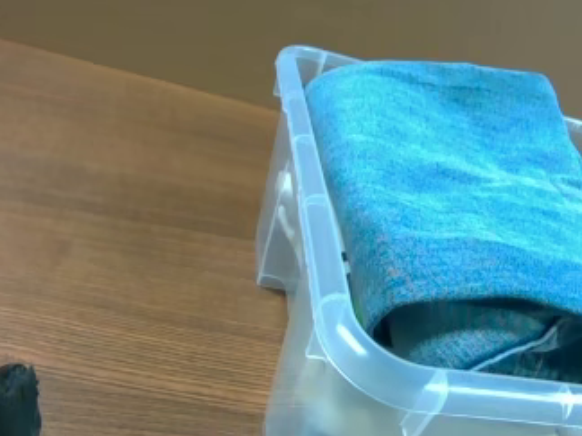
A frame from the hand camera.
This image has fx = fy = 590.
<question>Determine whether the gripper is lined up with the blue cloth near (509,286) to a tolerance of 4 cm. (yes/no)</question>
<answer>no</answer>
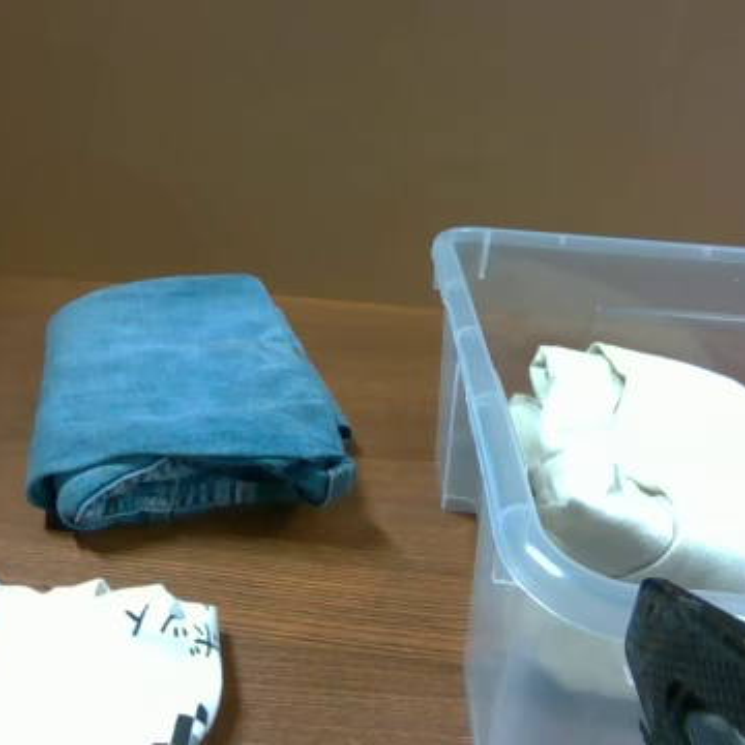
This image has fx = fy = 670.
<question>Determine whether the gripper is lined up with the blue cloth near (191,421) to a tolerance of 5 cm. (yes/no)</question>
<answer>no</answer>
